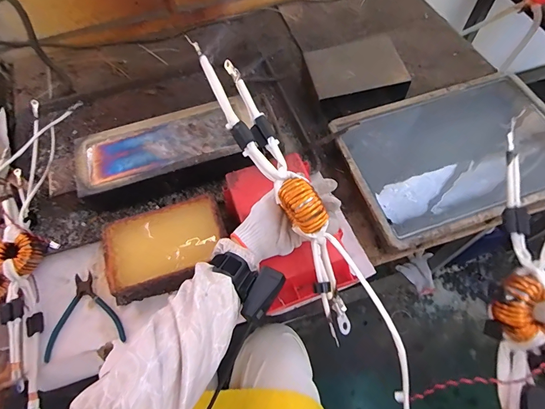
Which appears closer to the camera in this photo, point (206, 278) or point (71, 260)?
point (206, 278)

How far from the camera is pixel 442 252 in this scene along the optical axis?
114.2cm

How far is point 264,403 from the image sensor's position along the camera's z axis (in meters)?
0.543

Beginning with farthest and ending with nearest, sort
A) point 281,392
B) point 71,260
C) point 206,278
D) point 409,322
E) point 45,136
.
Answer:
point 409,322 > point 45,136 > point 71,260 > point 281,392 > point 206,278

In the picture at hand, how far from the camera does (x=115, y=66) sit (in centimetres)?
92.6

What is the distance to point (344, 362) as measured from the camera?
1.360 metres

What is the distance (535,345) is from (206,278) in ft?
1.282

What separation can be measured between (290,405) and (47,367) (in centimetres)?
39.3

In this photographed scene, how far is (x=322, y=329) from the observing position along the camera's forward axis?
1372 millimetres

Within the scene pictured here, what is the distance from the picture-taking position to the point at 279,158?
45.6 centimetres

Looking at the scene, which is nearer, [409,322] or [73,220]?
[73,220]

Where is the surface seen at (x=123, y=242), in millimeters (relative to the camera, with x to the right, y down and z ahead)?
(-255, 65, 590)

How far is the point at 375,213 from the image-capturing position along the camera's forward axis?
0.602 meters

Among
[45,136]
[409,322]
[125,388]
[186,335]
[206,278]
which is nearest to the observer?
[125,388]

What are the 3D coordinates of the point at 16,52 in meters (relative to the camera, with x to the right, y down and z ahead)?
(-0.680, -0.403, 0.913)

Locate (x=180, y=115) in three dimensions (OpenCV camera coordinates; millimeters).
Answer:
(-187, -180, 699)

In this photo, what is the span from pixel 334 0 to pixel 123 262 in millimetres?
941

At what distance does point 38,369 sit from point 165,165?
389 mm

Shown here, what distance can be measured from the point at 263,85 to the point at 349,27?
365 mm

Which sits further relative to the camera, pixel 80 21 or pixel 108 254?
pixel 80 21

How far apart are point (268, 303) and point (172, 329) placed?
12.6cm

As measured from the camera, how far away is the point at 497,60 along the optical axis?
111.4cm

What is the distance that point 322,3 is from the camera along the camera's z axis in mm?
1021
